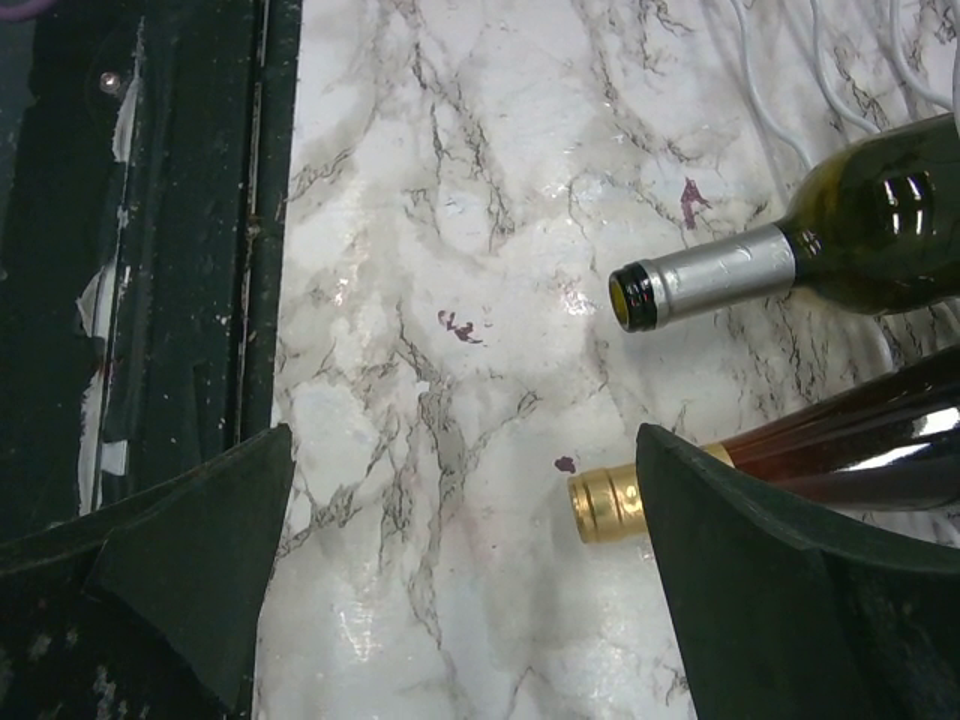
Prompt: how far away is the green wine bottle from the gripper's fingertips in x, y and z? use metres and camera axes x right, y forward, z up, measuring from the fingertips.
Response: (0.154, 0.075, 0.070)

